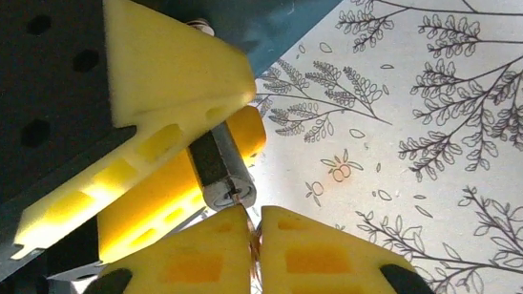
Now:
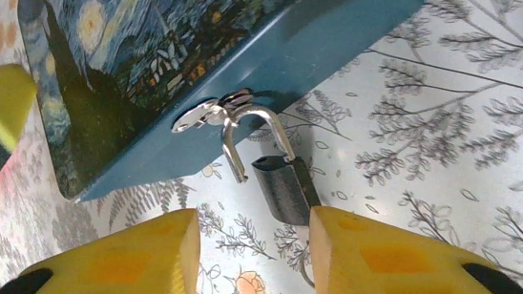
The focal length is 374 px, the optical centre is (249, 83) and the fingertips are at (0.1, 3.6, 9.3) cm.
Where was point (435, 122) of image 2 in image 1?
[499, 89]
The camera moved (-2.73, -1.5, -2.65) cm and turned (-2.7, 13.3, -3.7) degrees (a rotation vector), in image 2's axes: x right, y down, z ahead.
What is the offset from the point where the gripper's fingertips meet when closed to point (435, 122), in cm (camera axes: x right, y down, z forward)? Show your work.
Same point in image 1: (499, 89)
Lens distortion: small
Corrected for the turn = (499, 89) rotated by (2.7, -13.3, 3.7) degrees = (388, 83)
Shift in x = 388 - 435 = -47 px
Pixels from centre = 388 - 249 = 139 px
Depth = (focal length * move right - pixels from centre * move ahead) / shift = (374 * (-2.73) - 139 * (-2.65)) / (-47) = (-1021.02 - (-368.35)) / (-47) = -652.67 / (-47) = 13.9 cm
Right of the camera = (x - centre x) * depth / focal length = (435 - 249) * 13.9 / 374 = 6.9 cm
Down from the camera = (y - centre y) * depth / focal length = (122 - 83) * 13.9 / 374 = 1.4 cm
From the fingertips = (right, down, depth) - fingertips = (6.9, 1.4, 13.9) - (0.1, 3.6, 9.3) = (6.8, -2.2, 4.6) cm
If I closed now, would that point be between the fingertips? no
